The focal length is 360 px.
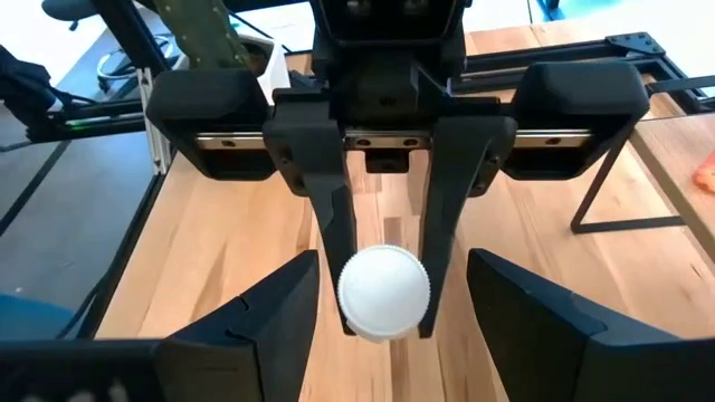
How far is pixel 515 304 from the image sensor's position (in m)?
0.078

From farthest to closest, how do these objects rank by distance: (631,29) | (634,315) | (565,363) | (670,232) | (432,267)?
(631,29) → (670,232) → (634,315) → (432,267) → (565,363)

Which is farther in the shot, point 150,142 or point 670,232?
point 150,142

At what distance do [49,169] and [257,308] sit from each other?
8.399 ft

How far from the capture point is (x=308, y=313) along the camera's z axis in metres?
0.091

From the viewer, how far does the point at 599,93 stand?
0.437 ft

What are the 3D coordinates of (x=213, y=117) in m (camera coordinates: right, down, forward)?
(-0.058, -0.032, 0.140)

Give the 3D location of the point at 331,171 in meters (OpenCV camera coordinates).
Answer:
(-0.013, -0.011, 0.140)

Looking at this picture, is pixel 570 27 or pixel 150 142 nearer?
pixel 150 142

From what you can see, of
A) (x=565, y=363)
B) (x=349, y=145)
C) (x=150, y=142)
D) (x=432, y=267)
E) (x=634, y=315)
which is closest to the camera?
(x=565, y=363)

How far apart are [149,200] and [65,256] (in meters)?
1.472

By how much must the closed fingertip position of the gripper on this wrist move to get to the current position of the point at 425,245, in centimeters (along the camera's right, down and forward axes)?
(1.3, -0.2, 2.9)

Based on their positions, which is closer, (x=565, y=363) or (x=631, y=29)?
(x=565, y=363)

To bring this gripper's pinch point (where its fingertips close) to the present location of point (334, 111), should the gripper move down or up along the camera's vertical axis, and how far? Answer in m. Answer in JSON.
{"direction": "up", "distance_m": 0.054}

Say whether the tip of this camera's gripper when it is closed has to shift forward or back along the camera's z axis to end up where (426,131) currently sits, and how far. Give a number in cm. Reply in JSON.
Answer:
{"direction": "forward", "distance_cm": 3.7}

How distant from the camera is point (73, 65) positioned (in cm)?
262.9

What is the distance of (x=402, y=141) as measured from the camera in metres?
0.153

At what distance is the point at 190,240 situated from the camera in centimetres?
44.9

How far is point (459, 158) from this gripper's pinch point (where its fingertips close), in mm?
51

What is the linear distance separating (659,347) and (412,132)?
4.49 inches

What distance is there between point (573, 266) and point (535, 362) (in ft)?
1.134

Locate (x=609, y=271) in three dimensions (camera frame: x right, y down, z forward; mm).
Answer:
(245, 71, 357)

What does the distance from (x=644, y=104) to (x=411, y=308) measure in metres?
0.116

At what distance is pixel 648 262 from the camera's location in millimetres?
358

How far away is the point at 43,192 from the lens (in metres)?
1.844

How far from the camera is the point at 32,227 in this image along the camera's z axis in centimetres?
169.8

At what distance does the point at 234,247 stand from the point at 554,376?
416 mm
